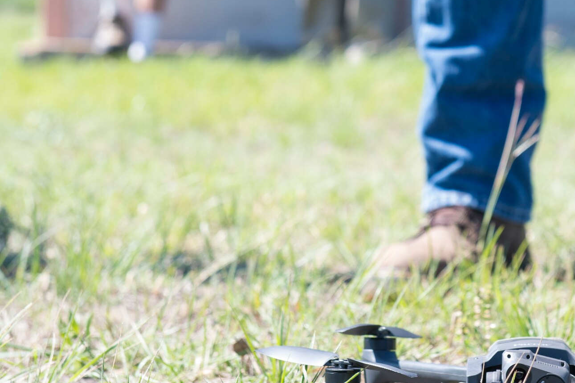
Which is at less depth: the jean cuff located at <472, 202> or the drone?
the drone
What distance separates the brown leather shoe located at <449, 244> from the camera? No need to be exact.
about 1.7m
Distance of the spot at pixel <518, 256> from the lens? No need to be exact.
about 1.7m
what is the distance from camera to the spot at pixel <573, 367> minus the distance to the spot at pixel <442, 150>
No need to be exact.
about -0.5m
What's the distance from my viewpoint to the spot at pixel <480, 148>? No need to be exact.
about 1.7m
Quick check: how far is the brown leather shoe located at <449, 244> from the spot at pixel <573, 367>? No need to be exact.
about 0.5m
